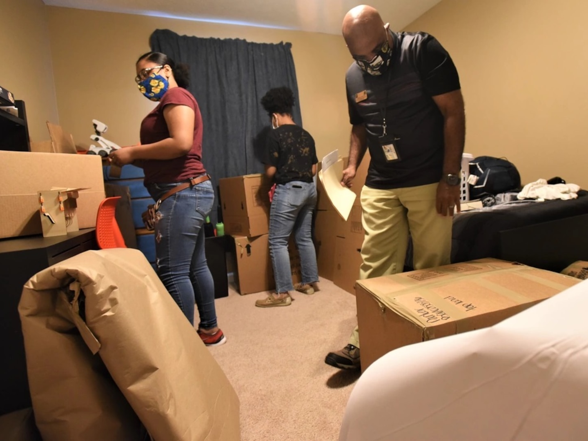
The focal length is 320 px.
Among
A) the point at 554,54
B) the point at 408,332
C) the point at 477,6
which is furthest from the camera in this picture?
the point at 477,6

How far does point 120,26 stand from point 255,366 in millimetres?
2840

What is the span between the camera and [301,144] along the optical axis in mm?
2231

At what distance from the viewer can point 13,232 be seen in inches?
39.5

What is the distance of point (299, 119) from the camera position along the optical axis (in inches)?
124

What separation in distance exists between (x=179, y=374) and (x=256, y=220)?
70.5 inches

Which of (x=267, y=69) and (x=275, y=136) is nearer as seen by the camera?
(x=275, y=136)

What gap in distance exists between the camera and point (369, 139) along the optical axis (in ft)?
4.43

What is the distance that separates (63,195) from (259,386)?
3.29ft

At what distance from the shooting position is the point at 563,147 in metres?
2.18

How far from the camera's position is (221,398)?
85cm

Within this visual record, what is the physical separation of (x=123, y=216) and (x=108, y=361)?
1553 mm

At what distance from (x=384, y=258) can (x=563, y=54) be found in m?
2.02

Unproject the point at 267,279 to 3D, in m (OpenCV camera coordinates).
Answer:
(-0.21, 0.46, 2.50)

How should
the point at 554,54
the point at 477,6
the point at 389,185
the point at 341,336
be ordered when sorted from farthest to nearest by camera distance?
1. the point at 477,6
2. the point at 554,54
3. the point at 341,336
4. the point at 389,185

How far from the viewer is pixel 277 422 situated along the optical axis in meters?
1.09

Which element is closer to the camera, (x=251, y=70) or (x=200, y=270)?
(x=200, y=270)

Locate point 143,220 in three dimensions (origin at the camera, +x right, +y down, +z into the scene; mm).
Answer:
(-673, 1, 1427)

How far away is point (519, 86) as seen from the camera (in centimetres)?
237

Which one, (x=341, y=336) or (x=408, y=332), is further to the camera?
(x=341, y=336)

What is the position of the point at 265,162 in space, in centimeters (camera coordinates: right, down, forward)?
(-22, -45, 250)

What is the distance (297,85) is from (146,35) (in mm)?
1388

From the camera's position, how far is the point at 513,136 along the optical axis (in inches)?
97.4
